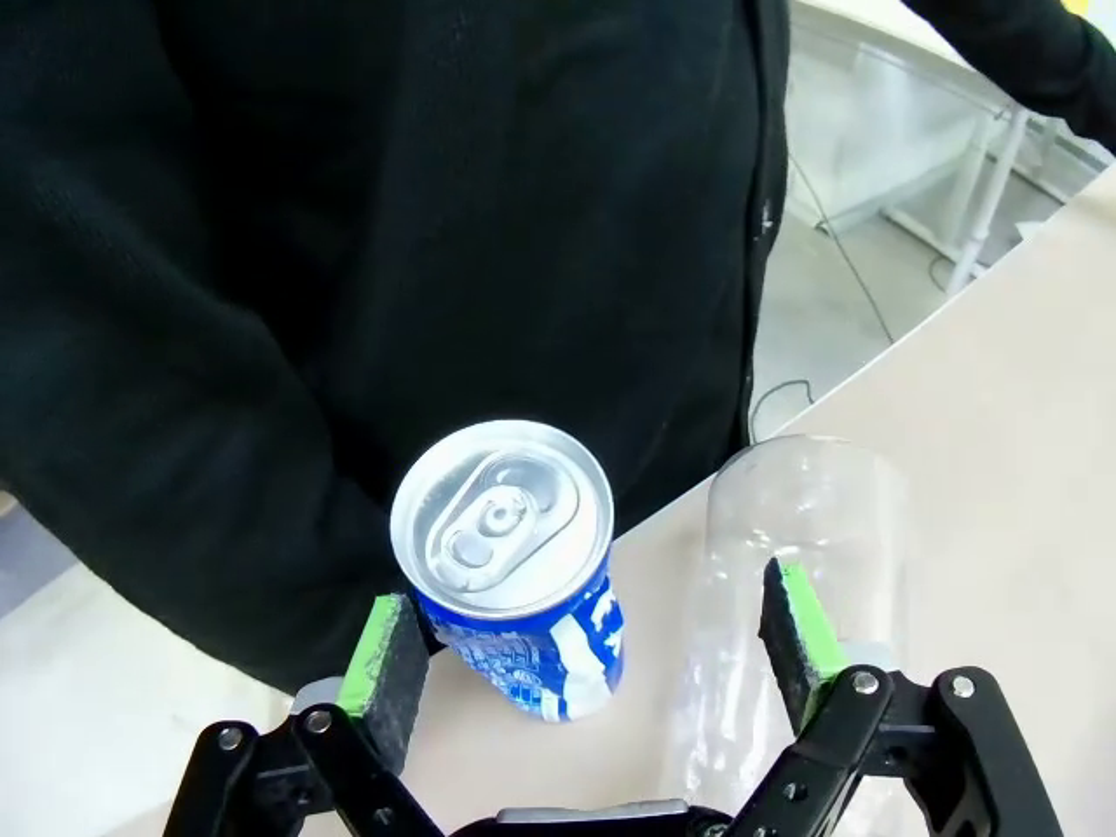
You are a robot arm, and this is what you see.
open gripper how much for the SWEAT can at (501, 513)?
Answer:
4.4 centimeters wide.
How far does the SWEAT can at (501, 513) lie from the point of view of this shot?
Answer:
The depth is 14.6 centimeters.
